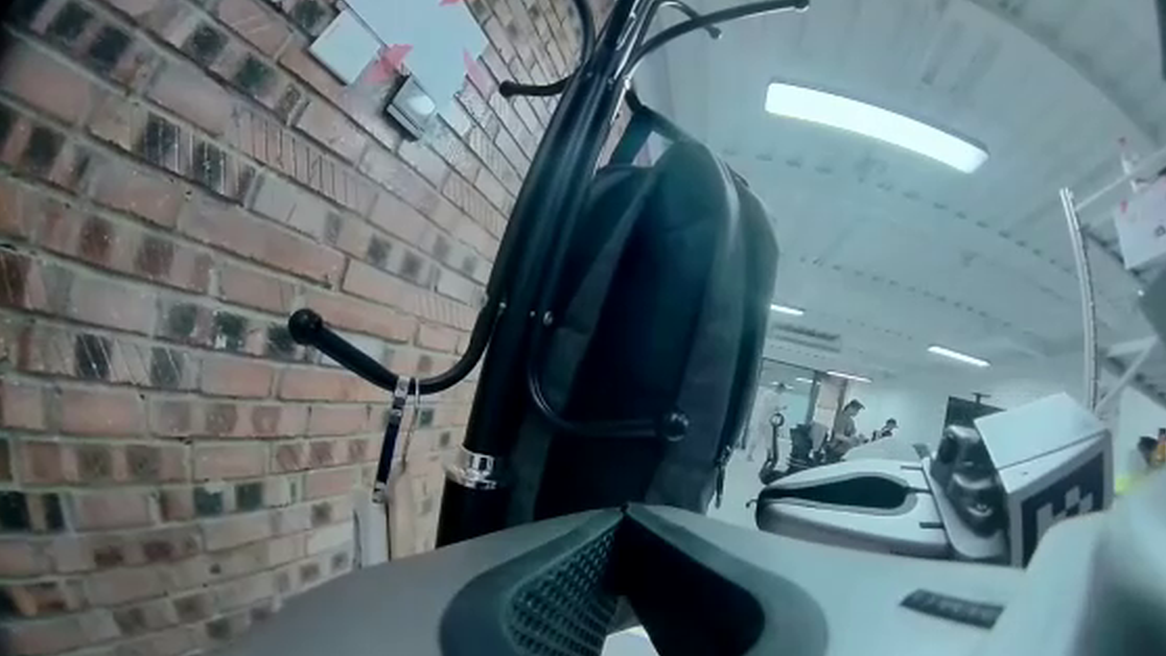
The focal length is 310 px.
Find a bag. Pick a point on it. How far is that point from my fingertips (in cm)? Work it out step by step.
Where the fingertips would meet: pixel (639, 503), depth ≈ 11.0 cm
Bag: pixel (667, 278), depth ≈ 20.3 cm
Forward = object depth − fingertip depth = 20.3 − 11.0 = 9.3 cm
Right of the fingertips ≈ 2.5 cm
Down from the fingertips ≈ -10.6 cm
Distance = √(forward² + right² + down²) = √(9.3² + 2.5² + (-10.6)²) = 14.3 cm
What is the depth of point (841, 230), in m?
2.473
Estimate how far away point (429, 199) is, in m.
0.502
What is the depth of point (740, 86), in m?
1.470
